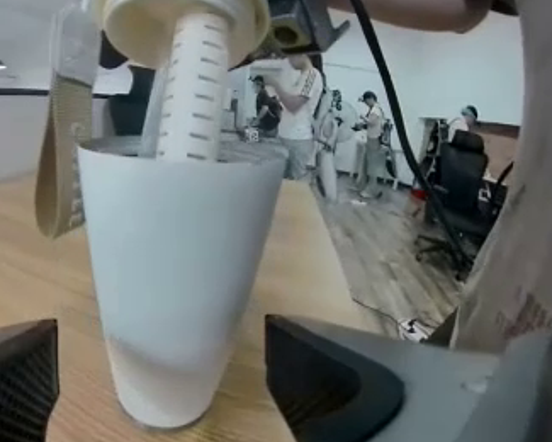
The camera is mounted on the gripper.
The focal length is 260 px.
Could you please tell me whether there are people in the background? Yes, several people are in the background.
i need the depth for the spot @ (174, 271)
Roughly is fine. It's about 8 centimeters away.
What's the distance from my viewpoint to the spot at pixel (4, 128)? Roughly is fine. Close to 38 centimeters.
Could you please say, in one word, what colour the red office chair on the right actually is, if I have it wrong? Black.
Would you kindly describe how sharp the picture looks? The picture looks rather soft, with little fine detail in the background.
